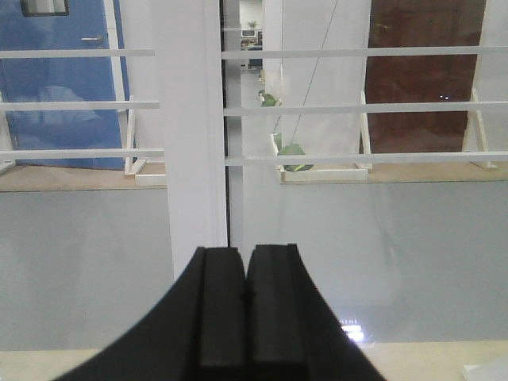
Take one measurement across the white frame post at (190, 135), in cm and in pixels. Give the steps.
Real size: about 7.5 cm
Edge pixels: (164, 138), (222, 133)
Size in pixels = sqrt((222 - 164)^2 + (138 - 133)^2) = 58 px
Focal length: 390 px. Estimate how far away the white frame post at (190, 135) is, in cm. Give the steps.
Depth = focal length * real size / size in pixels = 390 * 7.5 / 58 = 50.4 cm
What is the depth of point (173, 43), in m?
0.47
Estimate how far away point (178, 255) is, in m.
0.56
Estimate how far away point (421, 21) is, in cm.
46.7
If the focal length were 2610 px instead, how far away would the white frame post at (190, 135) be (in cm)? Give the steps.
Depth = focal length * real size / size in pixels = 2610 * 7.5 / 58 = 337.5 cm
